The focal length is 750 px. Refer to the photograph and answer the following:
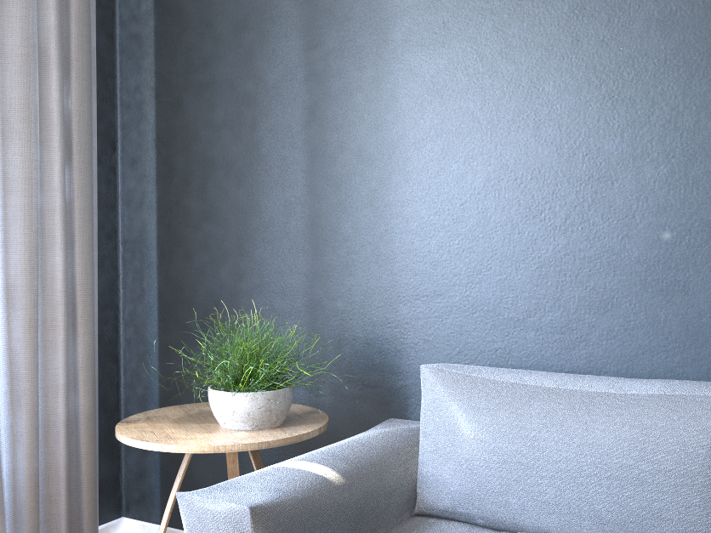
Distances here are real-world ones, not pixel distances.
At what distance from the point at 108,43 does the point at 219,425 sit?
158 centimetres

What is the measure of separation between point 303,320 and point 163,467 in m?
0.84

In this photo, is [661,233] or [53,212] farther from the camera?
[53,212]

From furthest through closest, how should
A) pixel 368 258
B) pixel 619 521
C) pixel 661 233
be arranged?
pixel 368 258
pixel 661 233
pixel 619 521

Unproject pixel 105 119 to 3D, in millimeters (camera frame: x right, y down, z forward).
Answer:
(-929, -548, 2854)

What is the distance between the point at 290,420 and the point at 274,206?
0.75m

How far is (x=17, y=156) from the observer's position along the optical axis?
2.31m

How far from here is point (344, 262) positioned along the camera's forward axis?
2402 mm

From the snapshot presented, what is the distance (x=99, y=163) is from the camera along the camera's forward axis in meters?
2.83

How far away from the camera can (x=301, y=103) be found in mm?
2476

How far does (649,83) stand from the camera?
1.93m

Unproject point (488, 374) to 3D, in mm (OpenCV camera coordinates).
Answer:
(332, 269, 1865)

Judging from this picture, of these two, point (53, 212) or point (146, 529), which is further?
point (146, 529)

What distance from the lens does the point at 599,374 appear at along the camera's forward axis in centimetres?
200

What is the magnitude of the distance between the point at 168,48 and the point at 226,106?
0.35 meters

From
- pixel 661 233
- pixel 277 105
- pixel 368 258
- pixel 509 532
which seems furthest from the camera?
pixel 277 105

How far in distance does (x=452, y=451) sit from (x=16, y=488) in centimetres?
139

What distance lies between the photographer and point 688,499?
153cm

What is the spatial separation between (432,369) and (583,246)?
0.54 m

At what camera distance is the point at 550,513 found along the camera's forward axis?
1.66 m

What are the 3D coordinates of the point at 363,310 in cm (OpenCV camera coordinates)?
(3, 14, 237)

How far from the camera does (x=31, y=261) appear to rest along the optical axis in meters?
2.33

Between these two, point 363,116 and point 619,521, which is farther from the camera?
point 363,116
